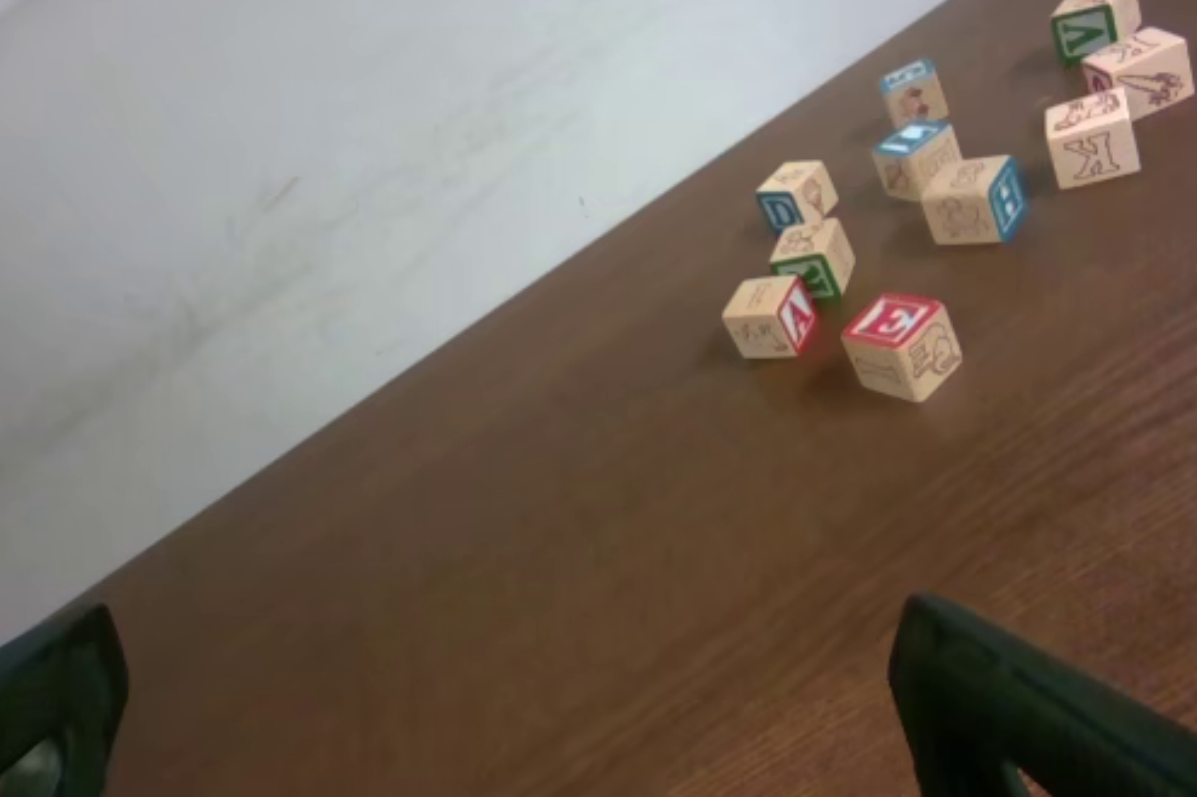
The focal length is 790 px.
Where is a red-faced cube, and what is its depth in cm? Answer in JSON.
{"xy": [902, 340], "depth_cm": 31.0}
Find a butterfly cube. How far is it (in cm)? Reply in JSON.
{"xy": [977, 202], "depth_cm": 35.9}
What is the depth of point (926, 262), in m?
0.388
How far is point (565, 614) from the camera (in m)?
0.342
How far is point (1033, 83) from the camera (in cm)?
45.6
